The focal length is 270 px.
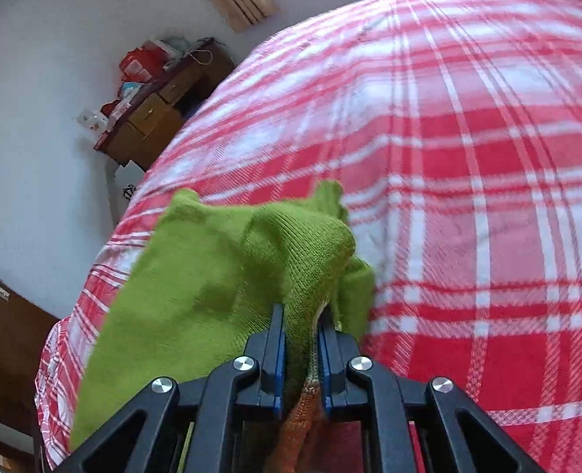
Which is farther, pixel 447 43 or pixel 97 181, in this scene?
pixel 97 181

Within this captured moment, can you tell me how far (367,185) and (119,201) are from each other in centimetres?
203.0

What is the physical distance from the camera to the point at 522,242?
0.081m

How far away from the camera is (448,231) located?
4.06 inches

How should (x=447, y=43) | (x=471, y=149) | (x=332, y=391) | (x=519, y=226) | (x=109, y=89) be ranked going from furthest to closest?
(x=109, y=89) > (x=447, y=43) > (x=471, y=149) > (x=519, y=226) > (x=332, y=391)

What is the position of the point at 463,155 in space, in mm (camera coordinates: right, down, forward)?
(93, -45, 118)

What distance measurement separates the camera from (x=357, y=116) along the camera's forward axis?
191 millimetres

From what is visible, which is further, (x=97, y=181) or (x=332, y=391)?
(x=97, y=181)

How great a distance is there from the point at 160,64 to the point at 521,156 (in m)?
2.374

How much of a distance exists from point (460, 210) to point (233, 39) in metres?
2.259

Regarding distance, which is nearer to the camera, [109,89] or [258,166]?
[258,166]

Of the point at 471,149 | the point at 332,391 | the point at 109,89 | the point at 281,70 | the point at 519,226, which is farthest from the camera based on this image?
the point at 109,89

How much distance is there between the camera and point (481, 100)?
131 mm

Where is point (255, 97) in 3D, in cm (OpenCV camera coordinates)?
(-5.7, -21.7, 37.6)

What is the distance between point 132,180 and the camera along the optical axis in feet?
5.232

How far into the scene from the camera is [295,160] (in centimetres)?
20.5

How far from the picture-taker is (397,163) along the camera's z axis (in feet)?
0.461

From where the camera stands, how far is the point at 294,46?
0.521 m

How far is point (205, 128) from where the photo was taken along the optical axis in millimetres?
420

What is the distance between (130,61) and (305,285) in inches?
90.45

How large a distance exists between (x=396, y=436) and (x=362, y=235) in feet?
0.324

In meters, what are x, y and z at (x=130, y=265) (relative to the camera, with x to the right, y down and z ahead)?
(-0.197, 0.034, 0.282)

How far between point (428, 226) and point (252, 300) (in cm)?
8.4
